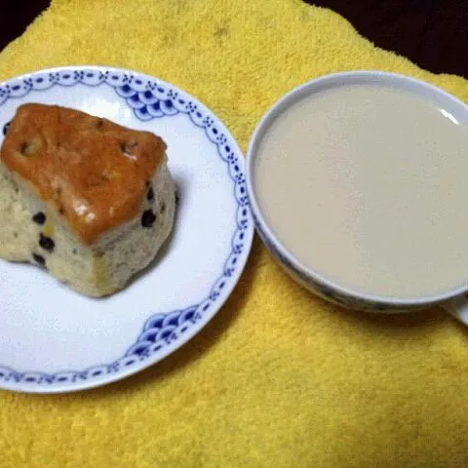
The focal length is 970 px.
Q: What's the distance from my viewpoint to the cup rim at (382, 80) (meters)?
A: Close to 0.366m.
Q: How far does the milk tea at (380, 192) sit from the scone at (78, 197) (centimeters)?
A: roughly 10.6cm
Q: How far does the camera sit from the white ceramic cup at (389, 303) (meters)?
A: Estimated at 0.312m.
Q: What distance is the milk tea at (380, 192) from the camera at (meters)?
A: Depth: 0.344m.
